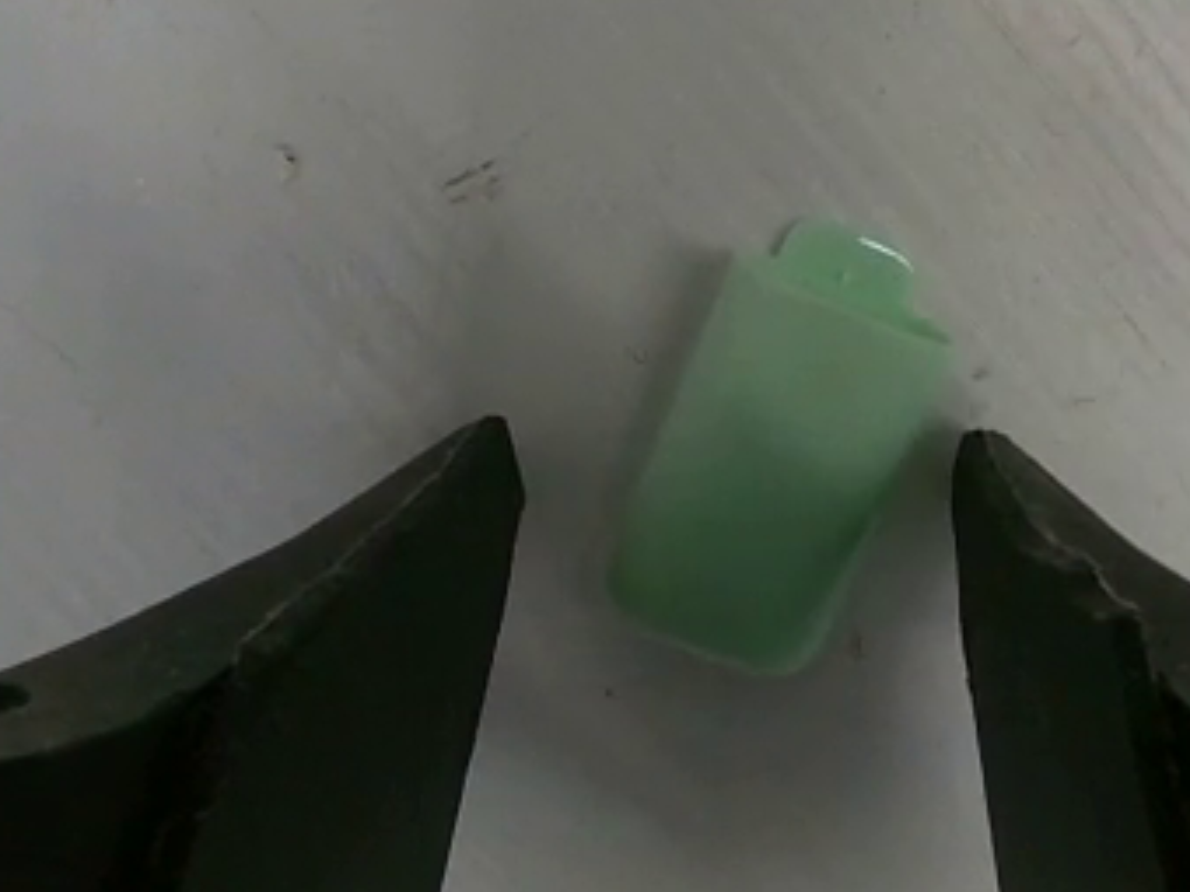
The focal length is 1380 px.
Question: I'd like the real length of the green marker, please. Give it in inches. No need to be exact.
Answer: 2

Question: To grasp the green marker, what opening width is needed, in inches? No need to be exact.
Answer: 1

